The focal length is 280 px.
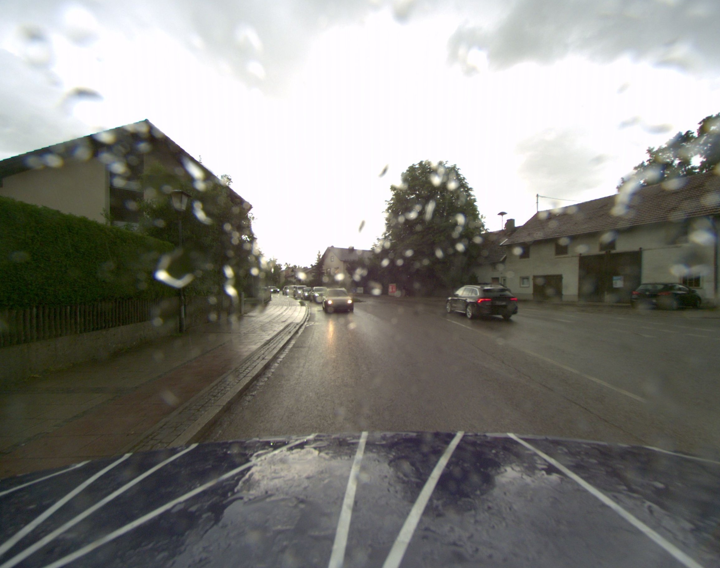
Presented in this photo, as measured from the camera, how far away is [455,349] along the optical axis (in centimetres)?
707

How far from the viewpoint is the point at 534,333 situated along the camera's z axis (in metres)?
9.24

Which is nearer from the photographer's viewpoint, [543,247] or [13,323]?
[13,323]

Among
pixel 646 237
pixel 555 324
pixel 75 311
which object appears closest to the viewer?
pixel 75 311

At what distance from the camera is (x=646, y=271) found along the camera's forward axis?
59.9 feet

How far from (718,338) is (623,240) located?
15.3 meters

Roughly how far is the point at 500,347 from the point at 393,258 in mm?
24087

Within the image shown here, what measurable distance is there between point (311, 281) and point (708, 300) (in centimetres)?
5985

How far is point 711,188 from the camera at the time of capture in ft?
57.6

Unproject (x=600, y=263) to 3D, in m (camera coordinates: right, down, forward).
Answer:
(17.70, -1.46, 20.46)

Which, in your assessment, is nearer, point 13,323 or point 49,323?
point 13,323

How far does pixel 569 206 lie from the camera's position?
27.1 metres

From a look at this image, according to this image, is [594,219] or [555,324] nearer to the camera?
[555,324]

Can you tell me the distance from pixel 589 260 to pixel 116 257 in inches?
1068

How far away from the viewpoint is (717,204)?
16.0 m

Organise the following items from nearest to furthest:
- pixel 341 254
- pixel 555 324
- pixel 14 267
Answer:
pixel 14 267, pixel 555 324, pixel 341 254

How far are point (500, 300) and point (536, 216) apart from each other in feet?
80.5

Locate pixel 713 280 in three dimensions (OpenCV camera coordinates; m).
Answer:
(20.18, -0.21, 15.75)

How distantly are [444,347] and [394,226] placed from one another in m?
25.8

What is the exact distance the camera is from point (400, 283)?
119ft

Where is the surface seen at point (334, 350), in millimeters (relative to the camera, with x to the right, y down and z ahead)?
(-661, 1757, 7383)

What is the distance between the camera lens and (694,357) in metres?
5.88

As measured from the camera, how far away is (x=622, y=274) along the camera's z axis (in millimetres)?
19335
